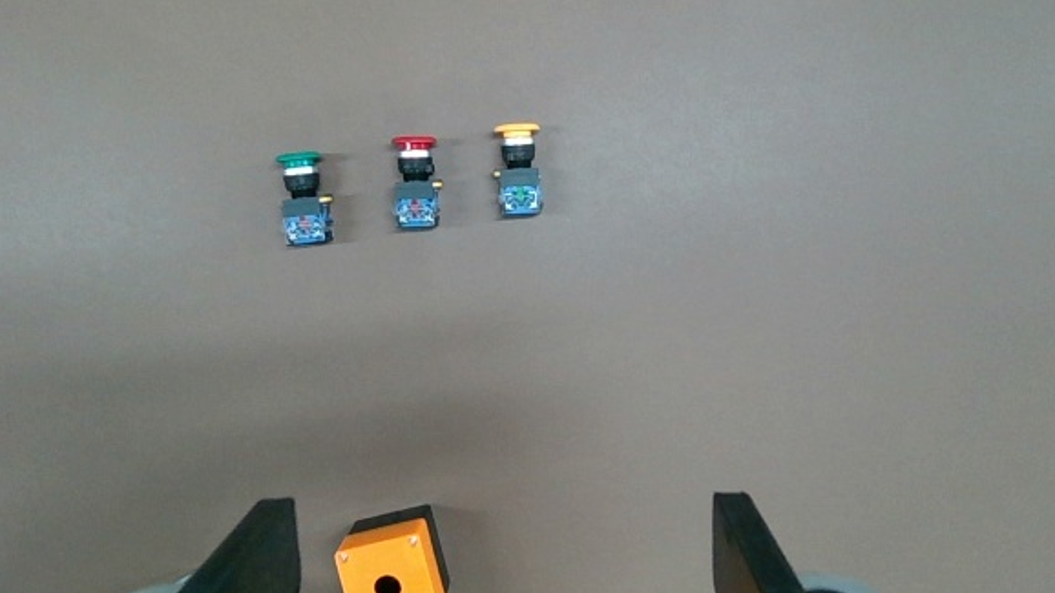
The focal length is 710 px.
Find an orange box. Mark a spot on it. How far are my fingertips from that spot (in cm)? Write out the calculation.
Where the fingertips would meet: pixel (505, 508), depth ≈ 16.4 cm
Orange box: pixel (391, 566), depth ≈ 57.4 cm
Ahead = object depth - fingertip depth = 57.4 - 16.4 = 41.0 cm
Right of the fingertips ≈ -12.0 cm
Down from the fingertips ≈ 19.8 cm
Total distance = √(ahead² + right² + down²) = √(41.0² + (-12.0)² + 19.8²) = 47.1 cm
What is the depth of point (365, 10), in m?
0.61
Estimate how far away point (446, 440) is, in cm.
63.5
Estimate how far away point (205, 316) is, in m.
0.63
